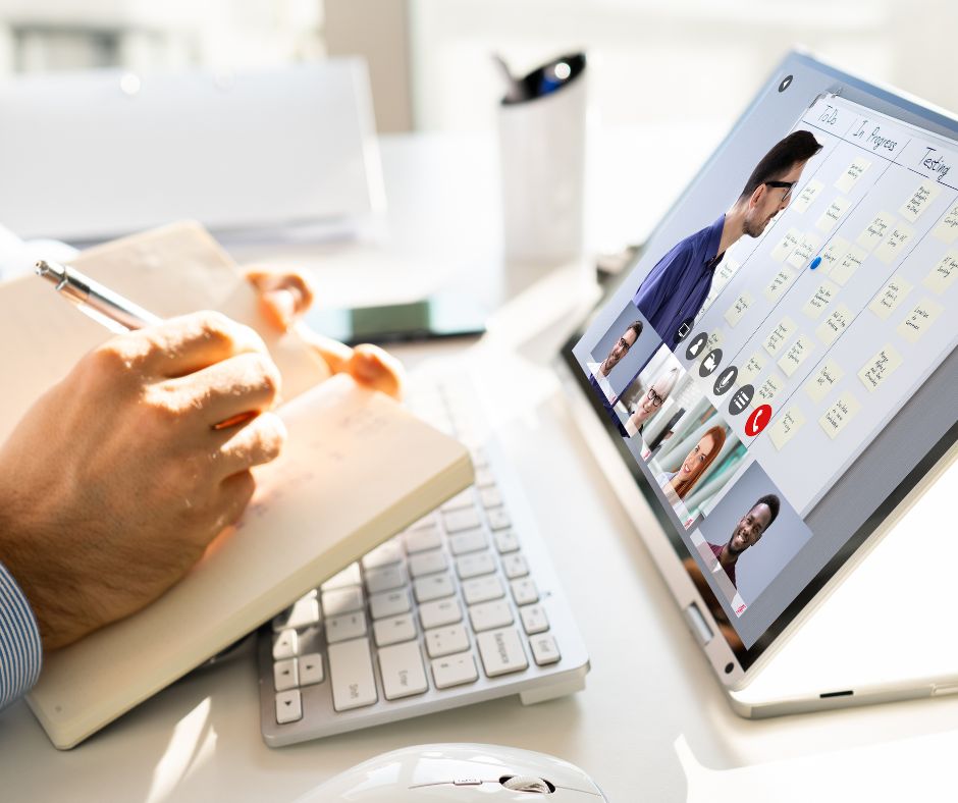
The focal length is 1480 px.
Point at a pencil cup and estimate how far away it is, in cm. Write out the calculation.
Location: (545, 164)
Opposite edges: (537, 262), (551, 62)
Span in the image = sqrt((551 - 537)^2 + (262 - 62)^2) = 200 px
Actual span ≈ 11.3 cm
Distance from the camera = focal length * actual span / span in the image = 1480 * 11.3 / 200 = 83.6 cm
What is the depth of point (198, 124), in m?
0.91
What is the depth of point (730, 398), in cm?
51.5
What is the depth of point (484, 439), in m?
0.64
